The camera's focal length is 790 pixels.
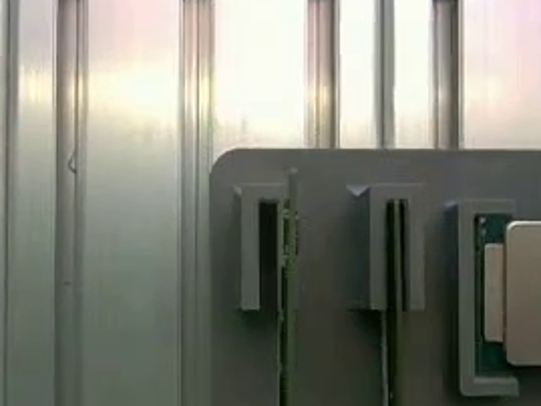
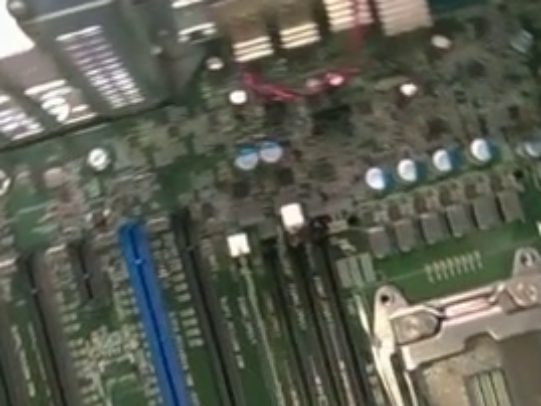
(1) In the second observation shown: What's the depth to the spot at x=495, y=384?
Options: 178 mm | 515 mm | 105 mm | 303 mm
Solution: 303 mm
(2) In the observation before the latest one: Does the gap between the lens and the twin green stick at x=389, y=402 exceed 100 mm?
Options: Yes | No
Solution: Yes
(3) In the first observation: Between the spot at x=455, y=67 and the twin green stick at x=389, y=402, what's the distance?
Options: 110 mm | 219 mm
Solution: 110 mm
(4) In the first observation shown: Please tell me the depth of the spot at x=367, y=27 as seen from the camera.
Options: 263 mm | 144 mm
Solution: 263 mm
